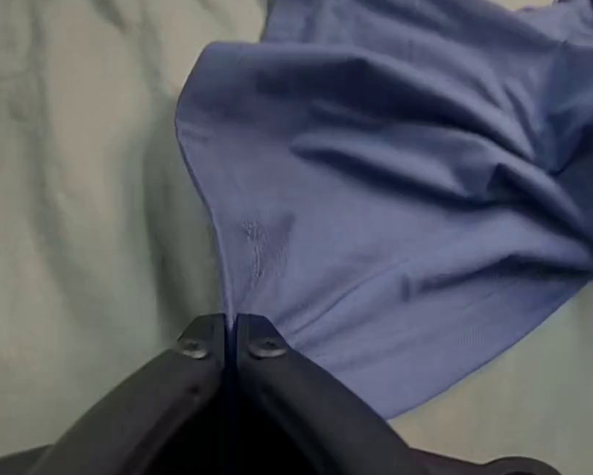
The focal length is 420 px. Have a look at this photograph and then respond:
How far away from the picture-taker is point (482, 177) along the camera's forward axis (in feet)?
0.666

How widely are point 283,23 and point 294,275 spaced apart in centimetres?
14.2

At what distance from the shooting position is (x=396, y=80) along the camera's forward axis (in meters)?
0.181

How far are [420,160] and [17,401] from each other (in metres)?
0.206

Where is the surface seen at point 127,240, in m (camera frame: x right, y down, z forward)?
(-0.068, 0.003, 0.160)

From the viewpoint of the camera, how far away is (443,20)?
0.225m

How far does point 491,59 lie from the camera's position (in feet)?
0.745

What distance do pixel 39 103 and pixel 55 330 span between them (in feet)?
0.360

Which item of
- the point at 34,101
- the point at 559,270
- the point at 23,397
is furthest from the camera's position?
the point at 559,270

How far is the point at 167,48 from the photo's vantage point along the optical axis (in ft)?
0.629

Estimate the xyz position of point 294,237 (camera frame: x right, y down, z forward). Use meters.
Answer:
(-0.001, 0.000, 0.170)

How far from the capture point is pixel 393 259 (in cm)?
17.8

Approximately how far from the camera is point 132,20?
19.3 centimetres

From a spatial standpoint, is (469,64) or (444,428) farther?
(469,64)

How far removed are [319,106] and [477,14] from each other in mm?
136

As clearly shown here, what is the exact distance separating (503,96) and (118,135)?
0.694 ft

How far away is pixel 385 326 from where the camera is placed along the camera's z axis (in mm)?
172

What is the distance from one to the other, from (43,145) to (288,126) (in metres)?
0.115

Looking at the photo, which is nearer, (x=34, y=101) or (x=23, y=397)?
(x=23, y=397)

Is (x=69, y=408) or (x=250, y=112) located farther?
(x=250, y=112)

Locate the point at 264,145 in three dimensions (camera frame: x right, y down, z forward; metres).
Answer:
(-0.014, -0.041, 0.182)

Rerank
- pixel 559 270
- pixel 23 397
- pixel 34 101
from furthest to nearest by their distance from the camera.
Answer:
pixel 559 270 > pixel 34 101 > pixel 23 397

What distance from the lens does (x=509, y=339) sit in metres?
0.186
